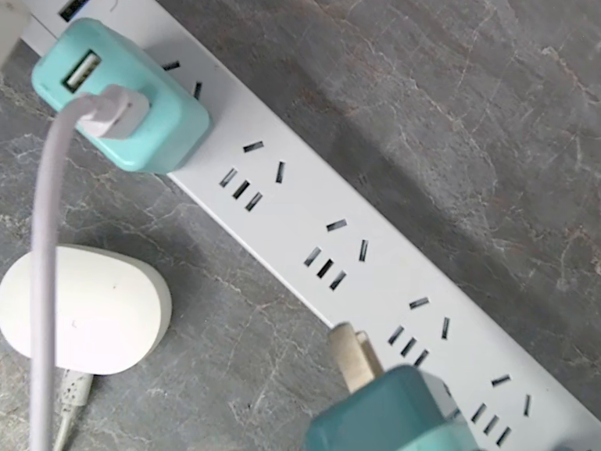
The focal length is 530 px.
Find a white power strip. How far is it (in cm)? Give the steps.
Pixel: (256, 178)
Opposite edges: (310, 307), (389, 223)
Size in the image = √((389 - 310)² + (307 - 223)²) = 115 px
Actual size ≈ 4.2 cm
Depth = focal length × actual size / size in the image = 530 × 4.2 / 115 = 19.4 cm
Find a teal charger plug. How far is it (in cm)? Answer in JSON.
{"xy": [94, 58], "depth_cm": 16.0}
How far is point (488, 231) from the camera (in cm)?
24.9
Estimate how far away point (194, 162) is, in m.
0.195
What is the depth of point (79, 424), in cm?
20.2
